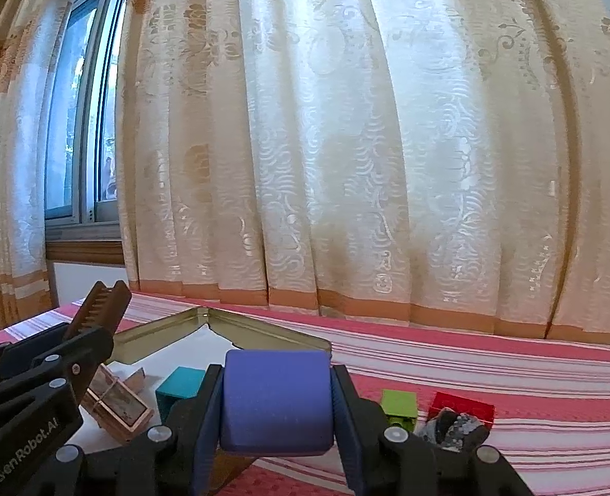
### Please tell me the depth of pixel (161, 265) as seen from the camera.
I'd say 59.9 centimetres.

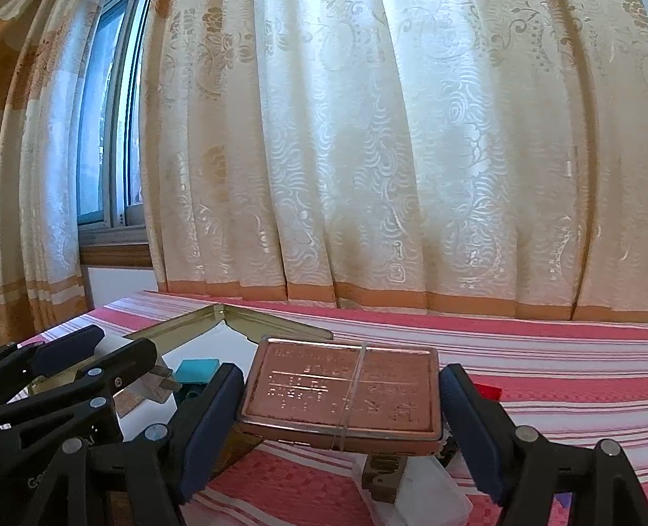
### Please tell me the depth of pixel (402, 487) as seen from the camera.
I'd say 15.3 centimetres.

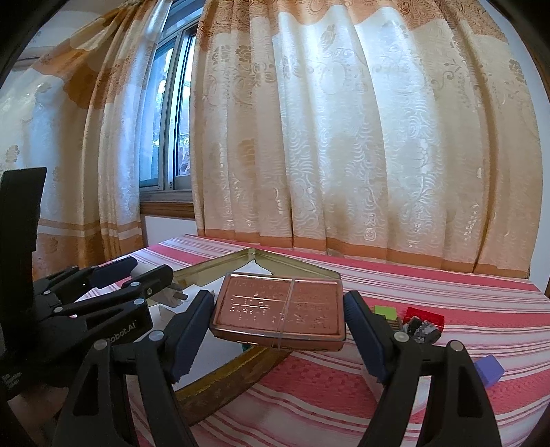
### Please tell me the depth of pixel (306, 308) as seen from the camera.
I'd say 11.0 centimetres.

